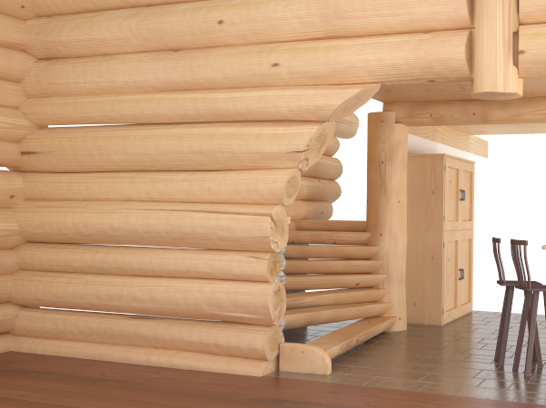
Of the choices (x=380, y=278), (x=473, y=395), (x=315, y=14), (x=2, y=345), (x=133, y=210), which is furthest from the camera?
(x=380, y=278)

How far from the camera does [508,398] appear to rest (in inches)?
264

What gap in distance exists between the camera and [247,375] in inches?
302

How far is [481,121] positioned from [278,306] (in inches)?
161

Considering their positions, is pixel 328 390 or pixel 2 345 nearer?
pixel 328 390

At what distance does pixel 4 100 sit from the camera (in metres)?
8.91

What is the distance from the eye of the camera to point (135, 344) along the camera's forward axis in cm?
838

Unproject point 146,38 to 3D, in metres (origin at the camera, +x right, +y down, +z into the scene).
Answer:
(-1.28, -1.70, 8.37)

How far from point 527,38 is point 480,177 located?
371 inches

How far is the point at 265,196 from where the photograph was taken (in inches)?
306

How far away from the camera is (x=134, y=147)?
8.41 meters

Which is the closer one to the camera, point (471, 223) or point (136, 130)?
point (136, 130)

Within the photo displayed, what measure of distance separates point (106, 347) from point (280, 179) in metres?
2.59

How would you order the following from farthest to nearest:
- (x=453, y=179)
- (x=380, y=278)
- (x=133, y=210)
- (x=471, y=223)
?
(x=471, y=223) > (x=453, y=179) > (x=380, y=278) > (x=133, y=210)

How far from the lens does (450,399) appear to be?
6692 mm

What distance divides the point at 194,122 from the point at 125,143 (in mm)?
769

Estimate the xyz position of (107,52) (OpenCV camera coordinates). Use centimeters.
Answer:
(-174, -161, 870)

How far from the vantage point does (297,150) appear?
7627 mm

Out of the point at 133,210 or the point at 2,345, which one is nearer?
the point at 133,210

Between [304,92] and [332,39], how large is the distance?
0.56 meters

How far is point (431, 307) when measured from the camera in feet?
36.6

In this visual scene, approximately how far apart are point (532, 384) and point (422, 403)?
134 cm

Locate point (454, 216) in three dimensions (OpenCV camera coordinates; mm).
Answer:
(2685, 181, 11743)
